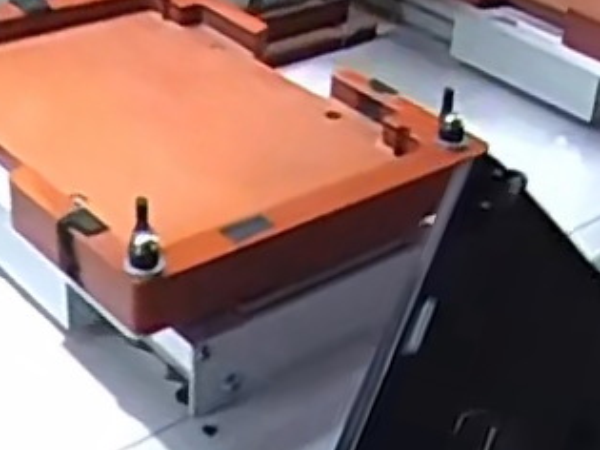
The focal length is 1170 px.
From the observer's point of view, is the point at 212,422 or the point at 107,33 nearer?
the point at 212,422

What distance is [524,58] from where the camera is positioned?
606 millimetres

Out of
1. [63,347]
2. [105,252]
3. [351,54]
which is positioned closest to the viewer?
[105,252]

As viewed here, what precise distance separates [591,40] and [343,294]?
0.727 ft

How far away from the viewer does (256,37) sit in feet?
1.735

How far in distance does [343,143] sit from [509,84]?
7.58 inches

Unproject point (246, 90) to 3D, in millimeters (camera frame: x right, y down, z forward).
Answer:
(-22, -56, 495)

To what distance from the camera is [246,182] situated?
43.6 centimetres

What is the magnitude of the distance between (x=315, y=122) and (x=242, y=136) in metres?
0.034

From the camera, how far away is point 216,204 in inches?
16.94

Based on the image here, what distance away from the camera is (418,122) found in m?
0.462

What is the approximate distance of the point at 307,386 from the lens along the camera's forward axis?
41.2 centimetres

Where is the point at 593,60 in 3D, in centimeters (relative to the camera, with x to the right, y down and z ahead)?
(14.3, -8.0, 56.6)

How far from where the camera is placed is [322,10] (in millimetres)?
670

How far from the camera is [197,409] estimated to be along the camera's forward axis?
40.2 centimetres

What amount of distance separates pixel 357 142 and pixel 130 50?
0.118m

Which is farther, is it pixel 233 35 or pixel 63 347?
pixel 233 35

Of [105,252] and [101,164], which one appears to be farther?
[101,164]

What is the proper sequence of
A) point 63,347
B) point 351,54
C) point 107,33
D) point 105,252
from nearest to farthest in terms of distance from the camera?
point 105,252, point 63,347, point 107,33, point 351,54

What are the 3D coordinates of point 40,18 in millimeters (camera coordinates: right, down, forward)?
(-115, -92, 529)

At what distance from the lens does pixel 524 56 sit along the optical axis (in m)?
0.607

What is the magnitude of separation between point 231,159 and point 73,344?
0.297 feet

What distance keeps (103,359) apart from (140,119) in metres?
0.102
